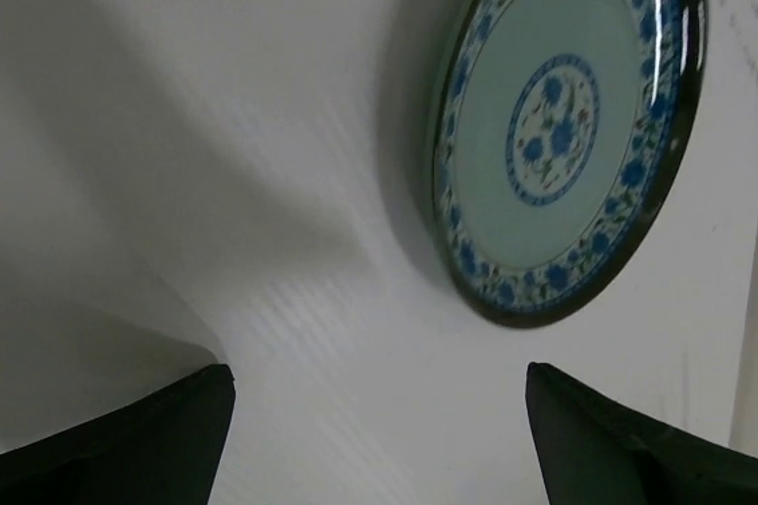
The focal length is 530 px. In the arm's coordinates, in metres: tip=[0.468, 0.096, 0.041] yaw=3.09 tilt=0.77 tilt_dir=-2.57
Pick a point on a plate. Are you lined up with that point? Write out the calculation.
Plate: at (565, 115)
Spot straight below the gripper: (324, 337)
Gap right in the picture ≈ 0.104 m
Gap up in the picture ≈ 0.061 m
Picture right, in the arm's axes = (cos(yaw), sin(yaw)) = (cos(3.09), sin(3.09)) = (-0.999, 0.052)
Picture up, in the arm's axes = (-sin(yaw), cos(yaw)) = (-0.052, -0.999)
Move = gap right · picture right + gap up · picture up = 0.104 · (-0.999, 0.052) + 0.061 · (-0.052, -0.999) = (-0.107, -0.056) m
Target = tip + move = (0.468, 0.096) + (-0.107, -0.056) = (0.361, 0.040) m
Distance to move = √((-0.107)² + (-0.056)²) = 0.121 m
Lined up (within 0.02 m)? 0.121 ≥ 0.02, so no
